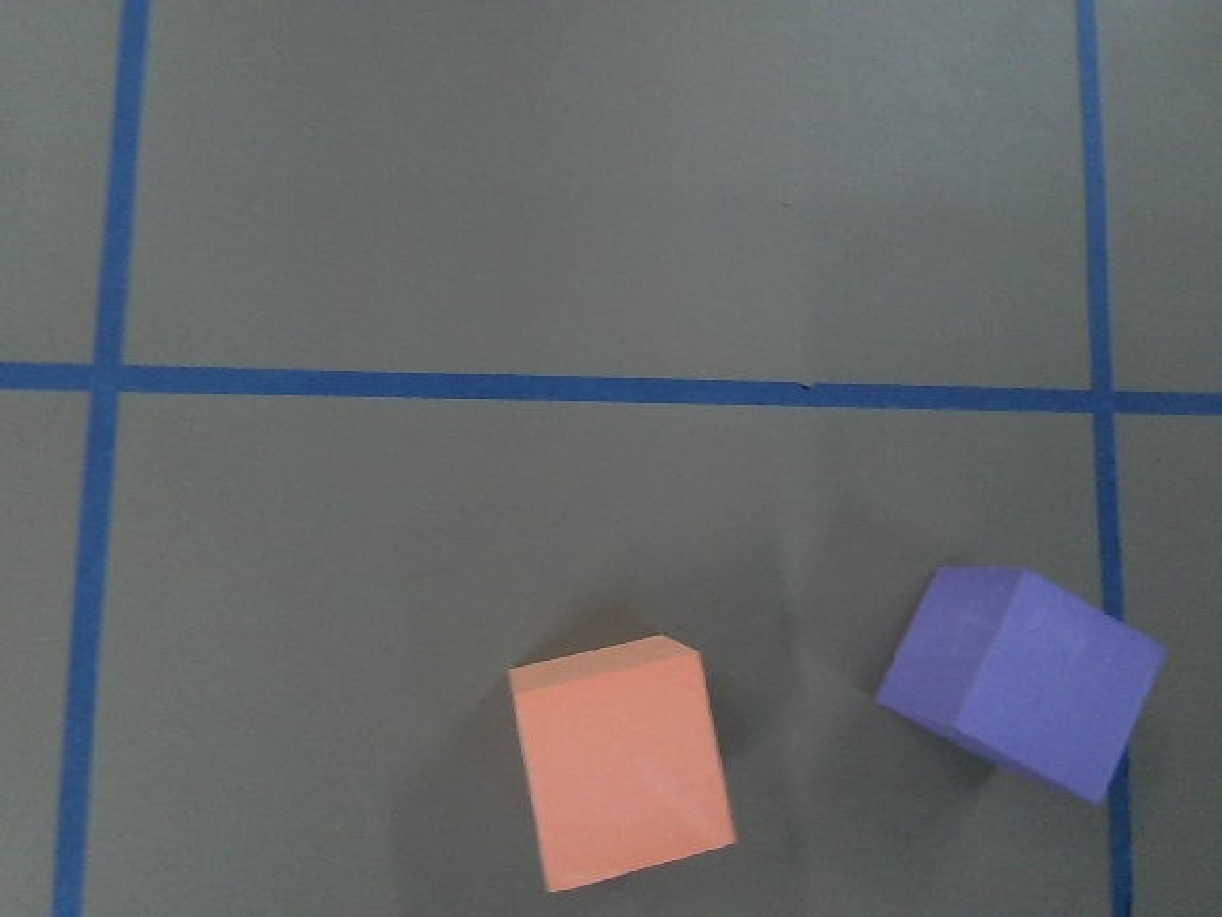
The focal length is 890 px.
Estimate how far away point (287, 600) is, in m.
0.324
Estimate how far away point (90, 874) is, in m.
0.306
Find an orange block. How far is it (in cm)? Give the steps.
Pixel: (617, 736)
Edge pixels: (529, 778), (715, 742)
Span in the image = √((715 − 529)² + (778 − 742)²) = 189 px
Physical span ≈ 5.9 cm
Distance = focal length × physical span / span in the image = 890 × 5.9 / 189 = 27.8 cm
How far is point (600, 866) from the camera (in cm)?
27.2
